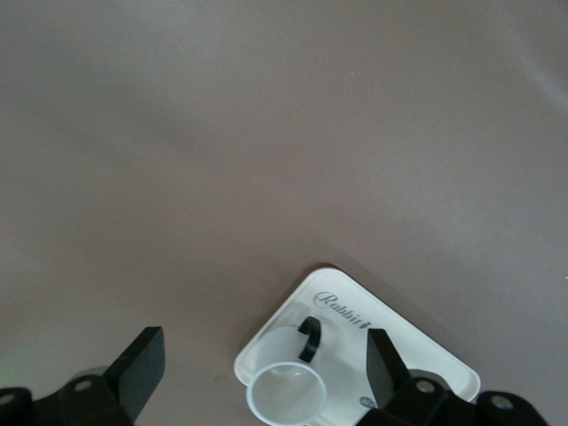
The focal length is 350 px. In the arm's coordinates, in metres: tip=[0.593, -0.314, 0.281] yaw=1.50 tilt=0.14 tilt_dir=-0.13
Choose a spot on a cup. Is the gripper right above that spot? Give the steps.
Cup: at (287, 390)
Spot straight below the gripper: (280, 215)
Error right in the image ≈ 0.003 m
Error up in the image ≈ -0.229 m
Image right, in the arm's axes = (cos(yaw), sin(yaw)) = (cos(1.50), sin(1.50)) = (0.071, 0.997)
Image up, in the arm's axes = (-sin(yaw), cos(yaw)) = (-0.997, 0.071)
Move = error right × image right + error up × image up = 0.003 × (0.071, 0.997) + (-0.229) × (-0.997, 0.071) = (0.229, -0.013) m
Goal = tip + move = (0.593, -0.314) + (0.229, -0.013) = (0.822, -0.327) m
Length of the move = √(0.229² + (-0.013)²) = 0.229 m
Lined up (within 0.02 m)? 0.229 ≥ 0.02, so no
